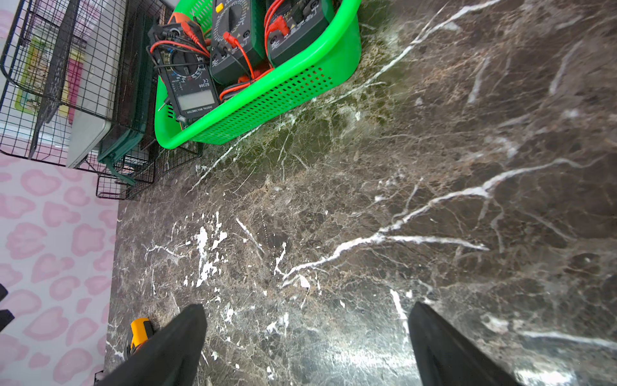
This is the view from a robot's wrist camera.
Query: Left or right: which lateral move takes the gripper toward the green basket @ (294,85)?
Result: left
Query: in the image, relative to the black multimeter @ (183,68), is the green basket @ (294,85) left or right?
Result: right
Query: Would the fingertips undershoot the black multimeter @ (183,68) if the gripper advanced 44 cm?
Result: No
